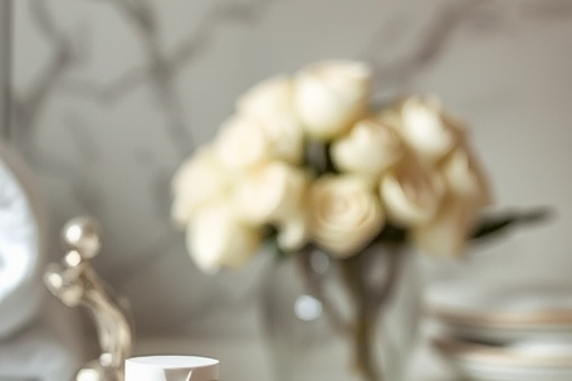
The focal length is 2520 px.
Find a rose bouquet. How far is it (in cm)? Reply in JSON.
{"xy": [337, 193], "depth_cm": 163.6}
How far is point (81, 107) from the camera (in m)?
1.916
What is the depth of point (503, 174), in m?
1.927
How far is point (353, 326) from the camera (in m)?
1.703
